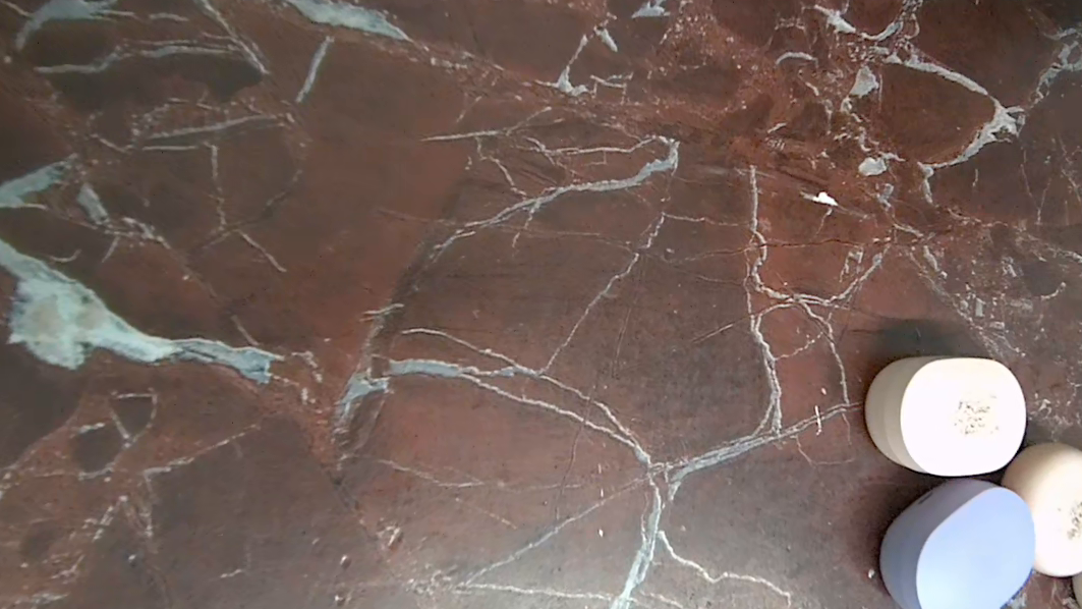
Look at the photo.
distance camera the lilac case @ (x=960, y=543)
(Unit: metres) No need to be exact. Leave out the unit.
0.25

how wide would u say the lilac case @ (x=960, y=543) is
(Unit: metres) No need to be exact. Leave out the unit.
0.06

